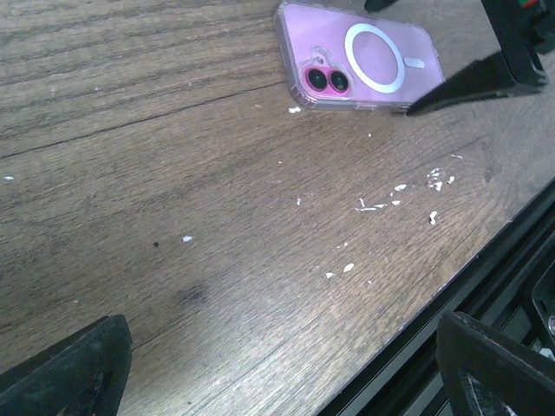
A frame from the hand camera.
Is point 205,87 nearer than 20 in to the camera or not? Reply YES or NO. YES
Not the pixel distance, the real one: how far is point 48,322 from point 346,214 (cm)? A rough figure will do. About 16 cm.
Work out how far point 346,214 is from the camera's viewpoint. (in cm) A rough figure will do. Close to 22 cm.
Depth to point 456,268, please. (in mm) Looks like 255 mm.
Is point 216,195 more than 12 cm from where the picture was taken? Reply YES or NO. YES
